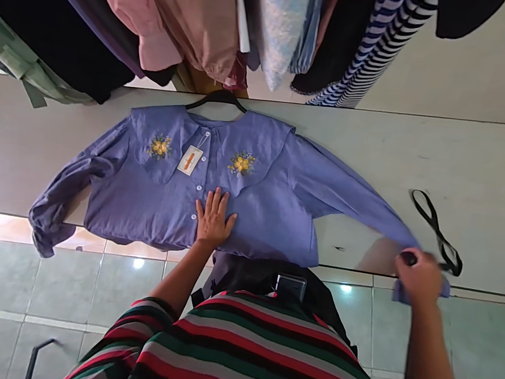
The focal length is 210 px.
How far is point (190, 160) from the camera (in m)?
0.609
